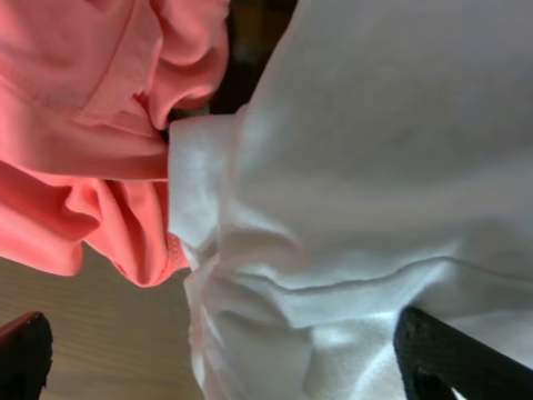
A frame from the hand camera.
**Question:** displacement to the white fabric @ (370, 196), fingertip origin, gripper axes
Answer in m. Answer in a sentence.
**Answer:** Using the gripper's own axes, the move from the fingertips to the white fabric is 0.040 m right, 0.033 m up and 0.011 m forward.

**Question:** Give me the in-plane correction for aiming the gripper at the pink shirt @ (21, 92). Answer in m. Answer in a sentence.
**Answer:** Lining up the fingers on the pink shirt means moving them 0.041 m left and 0.059 m up.

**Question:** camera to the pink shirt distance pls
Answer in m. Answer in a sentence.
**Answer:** The distance from the camera to the pink shirt is 0.078 m.

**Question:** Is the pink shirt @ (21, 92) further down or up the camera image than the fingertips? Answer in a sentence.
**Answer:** The pink shirt @ (21, 92) is further up in the camera image.

